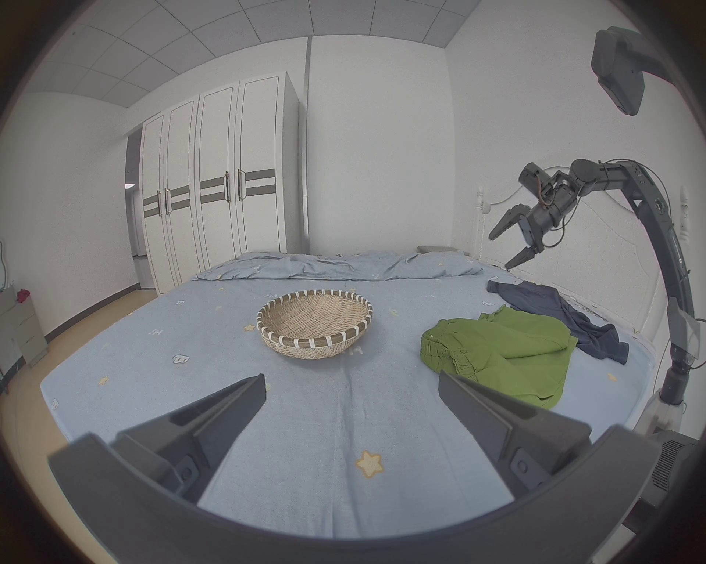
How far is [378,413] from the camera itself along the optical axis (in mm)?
264

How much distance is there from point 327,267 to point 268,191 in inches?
32.56

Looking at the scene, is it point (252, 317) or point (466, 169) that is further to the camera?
point (466, 169)

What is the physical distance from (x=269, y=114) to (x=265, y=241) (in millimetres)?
984

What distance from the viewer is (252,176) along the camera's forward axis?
1.201 m

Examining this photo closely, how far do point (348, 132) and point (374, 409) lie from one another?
210.2 centimetres

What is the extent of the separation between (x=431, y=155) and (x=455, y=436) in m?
2.198

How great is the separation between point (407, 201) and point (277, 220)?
1.271 m

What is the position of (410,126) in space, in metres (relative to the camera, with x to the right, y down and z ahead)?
(0.575, -1.563, 1.541)

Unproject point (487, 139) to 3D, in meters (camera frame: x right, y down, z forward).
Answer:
(1.063, -1.131, 1.092)

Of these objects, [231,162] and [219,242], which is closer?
[231,162]

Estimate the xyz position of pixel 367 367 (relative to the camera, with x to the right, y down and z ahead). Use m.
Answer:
(0.031, 0.171, 0.367)

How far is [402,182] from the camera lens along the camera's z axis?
5.727 ft

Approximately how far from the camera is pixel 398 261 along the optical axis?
1001mm

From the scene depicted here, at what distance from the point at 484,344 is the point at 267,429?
0.453m

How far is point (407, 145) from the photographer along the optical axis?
5.303 feet

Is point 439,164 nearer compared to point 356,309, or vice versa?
point 356,309

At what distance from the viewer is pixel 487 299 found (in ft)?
2.187

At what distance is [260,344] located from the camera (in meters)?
0.422

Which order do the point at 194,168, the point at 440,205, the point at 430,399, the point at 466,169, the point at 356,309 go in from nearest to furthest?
the point at 430,399, the point at 356,309, the point at 194,168, the point at 466,169, the point at 440,205

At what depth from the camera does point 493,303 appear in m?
0.625

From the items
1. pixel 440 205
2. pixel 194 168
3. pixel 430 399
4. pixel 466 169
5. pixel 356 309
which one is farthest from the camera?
pixel 440 205

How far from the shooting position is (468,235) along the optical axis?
1599mm
